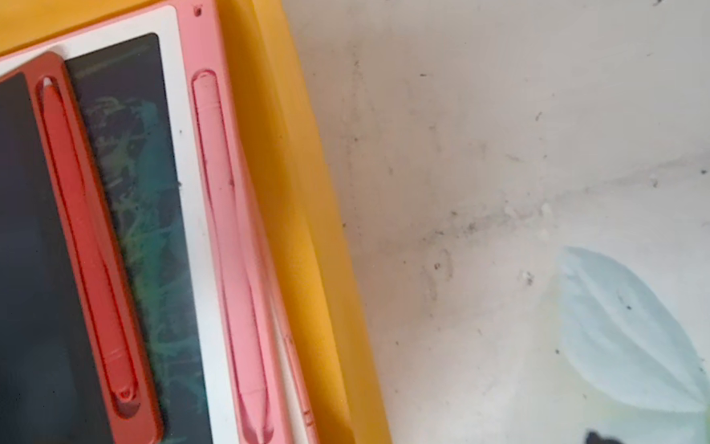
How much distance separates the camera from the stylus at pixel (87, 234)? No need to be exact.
About 20 centimetres.

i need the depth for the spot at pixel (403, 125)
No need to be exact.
About 21 centimetres.

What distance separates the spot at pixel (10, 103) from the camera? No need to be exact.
About 21 centimetres.

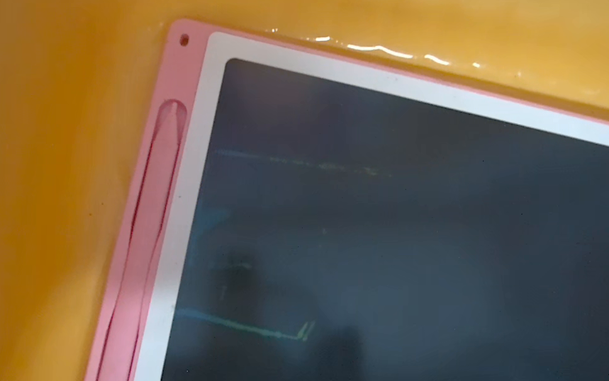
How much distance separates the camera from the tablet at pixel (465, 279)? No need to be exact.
About 17 centimetres.

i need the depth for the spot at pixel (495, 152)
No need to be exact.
About 17 centimetres.

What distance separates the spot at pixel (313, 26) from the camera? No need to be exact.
About 17 centimetres.

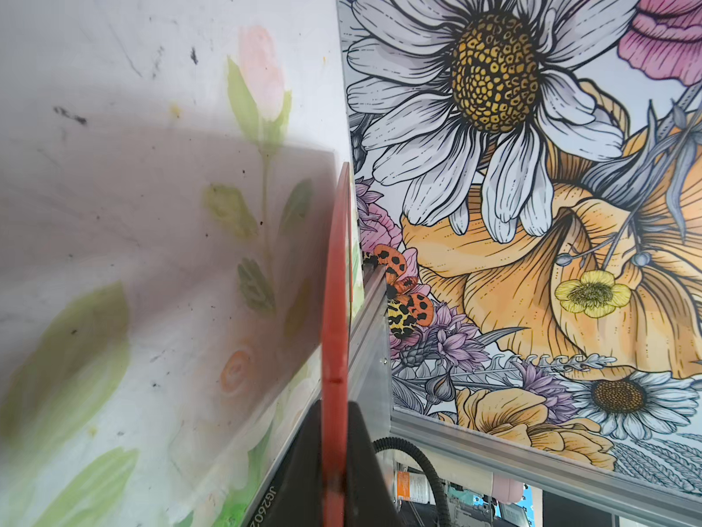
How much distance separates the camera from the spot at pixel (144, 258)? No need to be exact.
About 11 centimetres.

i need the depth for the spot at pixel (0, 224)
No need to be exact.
About 8 centimetres.

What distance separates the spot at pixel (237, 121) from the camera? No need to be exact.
About 15 centimetres.

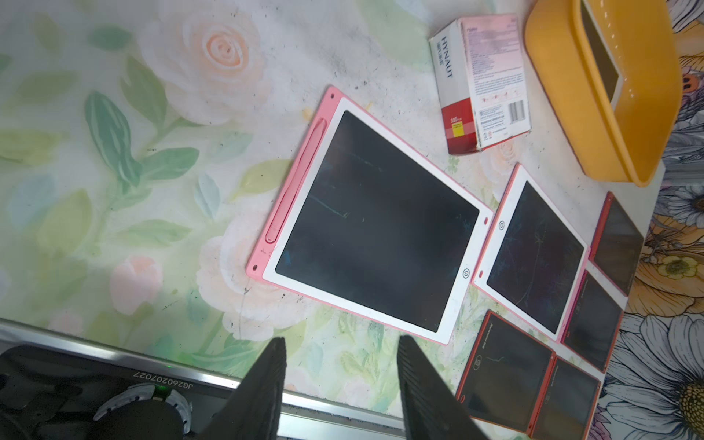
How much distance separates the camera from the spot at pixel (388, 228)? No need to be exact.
About 28 centimetres.

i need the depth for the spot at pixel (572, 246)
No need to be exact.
About 46 centimetres.

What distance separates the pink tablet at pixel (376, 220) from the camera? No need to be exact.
About 28 centimetres.

